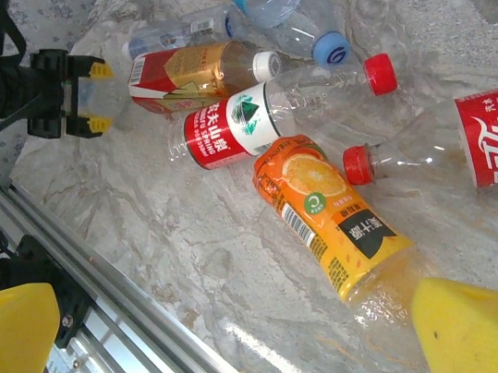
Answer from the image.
Query: Would you disagree or agree that, from the camera's view, the orange juice bottle seen at (333,217) is not on the gripper's right?
Result: Disagree
Query: Does the orange juice bottle seen at (333,217) lie within pixel columns 0 to width / 2?
Result: No
Query: To move the view from the cola bottle seen at (489,134) over to the red cap seen at (381,75), should the frame pan right or left?
Result: Left
Query: With y pointing up, when moving the mouse from the cola bottle seen at (489,134) to the amber tea bottle seen at (192,75), is the vertical offset positive or negative?
Result: Positive
Query: Looking through the back of a transparency of this image, is the amber tea bottle seen at (192,75) on the right or left of the cola bottle seen at (489,134)?
Result: Right
Query: Of right or left, which half of the picture lacks the red cap seen at (381,75)?
Result: Left
